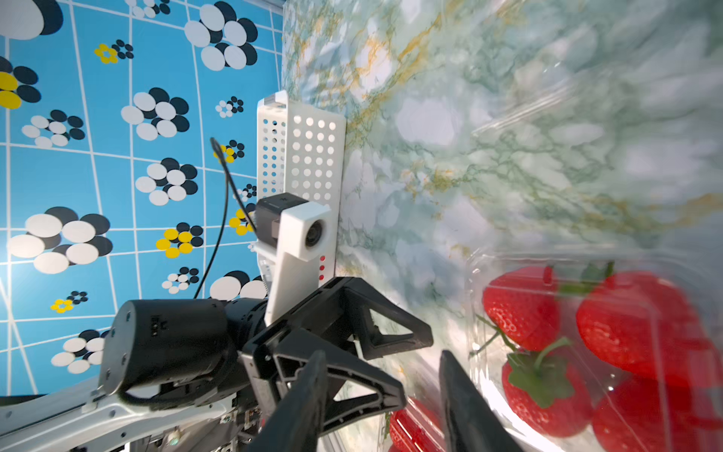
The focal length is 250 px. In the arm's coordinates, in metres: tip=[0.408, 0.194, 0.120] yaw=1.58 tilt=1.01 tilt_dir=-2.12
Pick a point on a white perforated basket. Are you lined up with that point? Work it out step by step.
White perforated basket: pixel (301, 157)
Going straight down, the gripper lands at: (488, 319)
Error right in the picture ≈ -0.235 m
Error up in the picture ≈ 0.124 m
Picture right, in the arm's axes = (cos(yaw), sin(yaw)) = (cos(1.58), sin(1.58)) = (-0.009, 1.000)
Picture up, in the arm's axes = (-sin(yaw), cos(yaw)) = (-1.000, -0.009)
Move = error right · picture right + error up · picture up = -0.235 · (-0.009, 1.000) + 0.124 · (-1.000, -0.009) = (-0.122, -0.236) m
Goal = tip + move = (0.408, 0.194) + (-0.122, -0.236) = (0.286, -0.042) m
Length of the move = √((-0.122)² + (-0.236)²) = 0.266 m
Lined up (within 0.02 m)? 0.266 ≥ 0.02, so no
